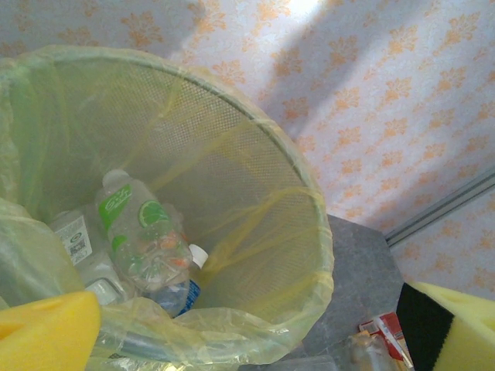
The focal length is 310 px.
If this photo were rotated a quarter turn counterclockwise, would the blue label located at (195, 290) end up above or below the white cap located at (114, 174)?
Above
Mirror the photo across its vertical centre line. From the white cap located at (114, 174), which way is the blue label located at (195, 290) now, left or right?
Left
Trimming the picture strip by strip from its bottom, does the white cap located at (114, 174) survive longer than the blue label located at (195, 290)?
Yes
